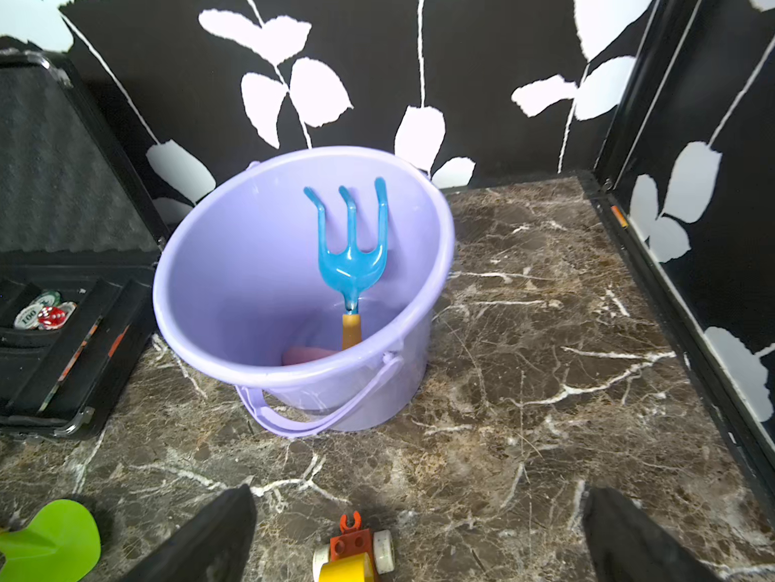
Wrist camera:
L/R of the blue fork w.r.t. gripper: left
remaining stroke from the gripper tips to the blue fork: 248 millimeters
the bucket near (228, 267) side relative to gripper (left/right): left
TCP approach offset of the bucket: 213 millimeters
